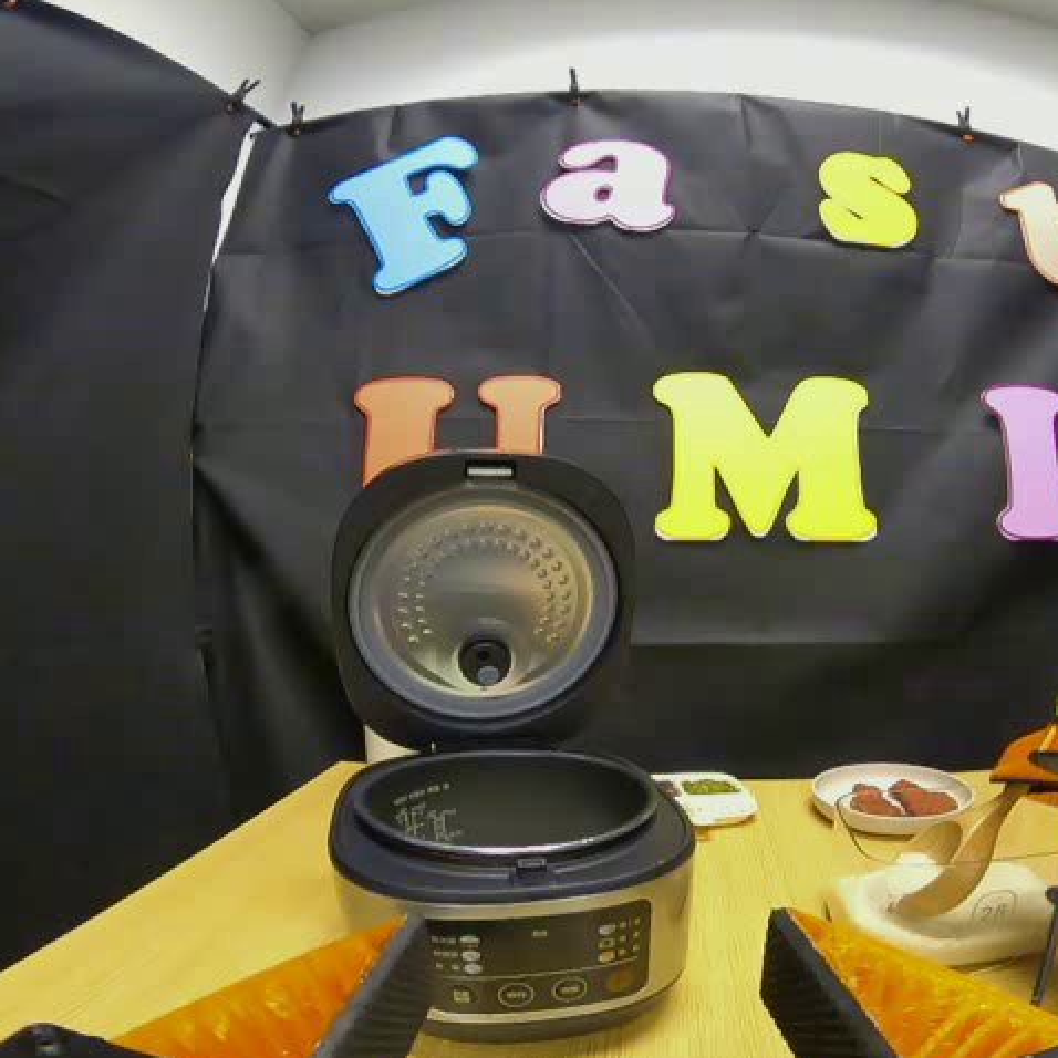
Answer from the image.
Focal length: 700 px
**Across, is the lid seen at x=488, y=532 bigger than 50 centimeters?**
No

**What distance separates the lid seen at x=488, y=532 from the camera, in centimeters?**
About 48.2 centimeters

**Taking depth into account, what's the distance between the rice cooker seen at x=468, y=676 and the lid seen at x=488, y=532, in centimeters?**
About 12.5 centimeters

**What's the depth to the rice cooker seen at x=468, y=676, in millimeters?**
About 521 millimeters

